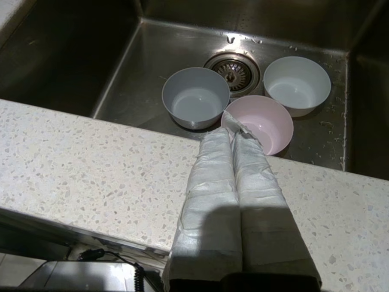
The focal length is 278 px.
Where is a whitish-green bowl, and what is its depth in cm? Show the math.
Location: (296, 82)
Opposite edges: (273, 61), (320, 104)
Size in pixels = sqrt((320 - 273)**2 + (104 - 61)**2) = 64 px
True size ~ 12.1 cm
Distance from the camera = focal length * true size / size in pixels = 278 * 12.1 / 64 = 52.6 cm
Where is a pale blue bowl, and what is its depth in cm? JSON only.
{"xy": [195, 97], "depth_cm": 52.9}
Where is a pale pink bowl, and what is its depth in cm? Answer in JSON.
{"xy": [264, 123], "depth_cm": 48.9}
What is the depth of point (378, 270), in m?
0.188
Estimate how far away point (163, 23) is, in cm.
60.9
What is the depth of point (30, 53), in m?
0.366
